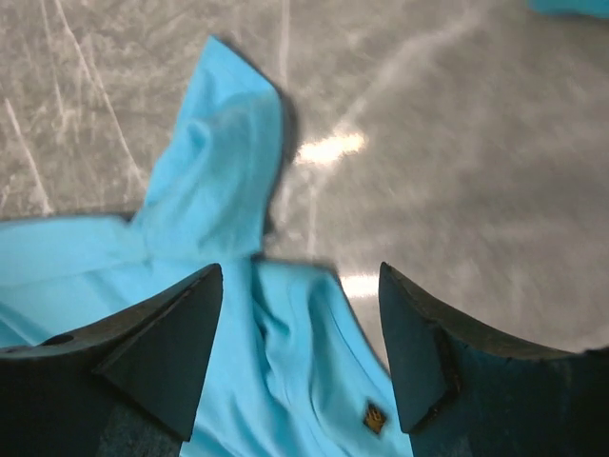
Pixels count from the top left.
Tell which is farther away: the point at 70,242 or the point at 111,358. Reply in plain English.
The farther one is the point at 70,242.
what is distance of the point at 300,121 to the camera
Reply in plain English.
Around 22.7 cm.
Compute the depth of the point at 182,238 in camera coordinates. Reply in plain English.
24.1 cm.
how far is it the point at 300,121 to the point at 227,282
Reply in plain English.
~11.5 cm
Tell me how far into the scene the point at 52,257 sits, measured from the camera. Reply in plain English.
32.8 cm.
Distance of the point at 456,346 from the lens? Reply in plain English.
Close to 7.0 cm.
